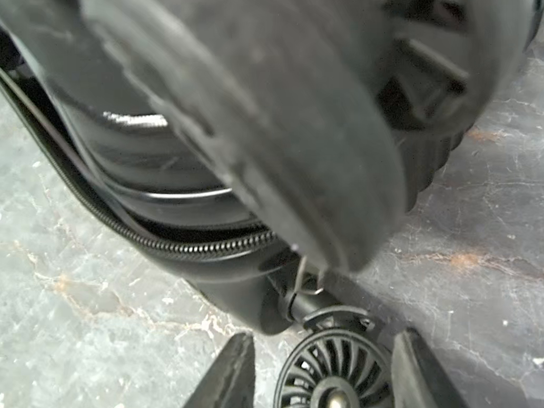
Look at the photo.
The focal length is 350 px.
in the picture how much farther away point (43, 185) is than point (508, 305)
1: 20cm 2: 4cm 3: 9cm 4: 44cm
1
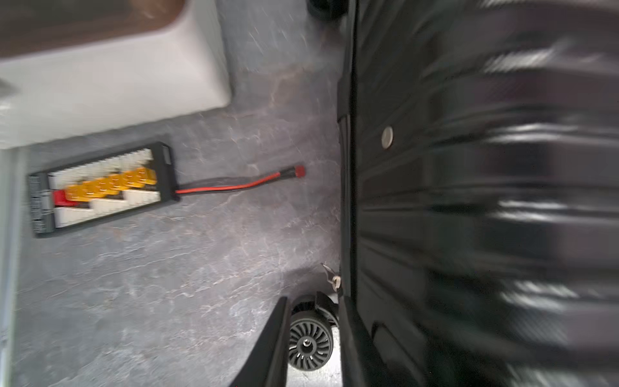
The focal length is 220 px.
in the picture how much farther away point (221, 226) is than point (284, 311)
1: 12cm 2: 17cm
2
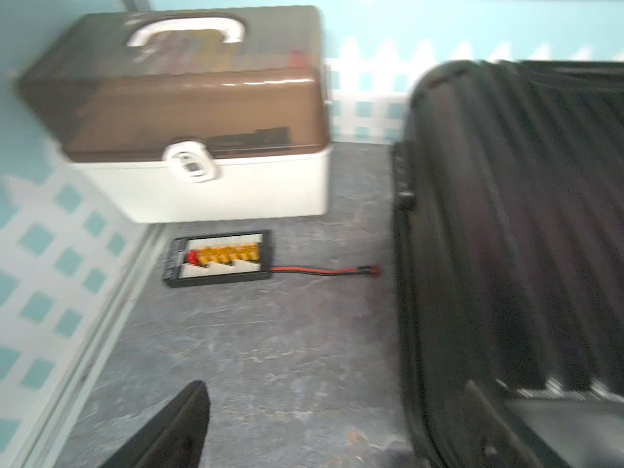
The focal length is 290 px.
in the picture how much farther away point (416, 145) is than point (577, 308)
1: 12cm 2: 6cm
1
